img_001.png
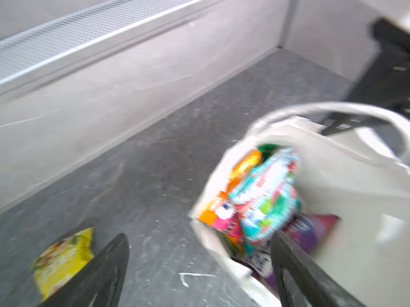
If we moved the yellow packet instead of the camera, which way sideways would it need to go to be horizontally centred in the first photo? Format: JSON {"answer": "right"}
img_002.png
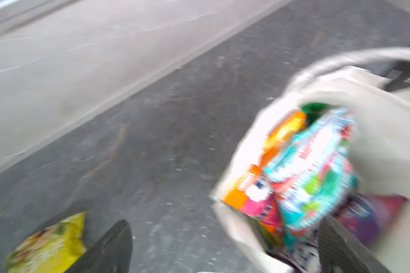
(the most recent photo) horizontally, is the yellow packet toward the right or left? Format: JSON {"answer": "left"}
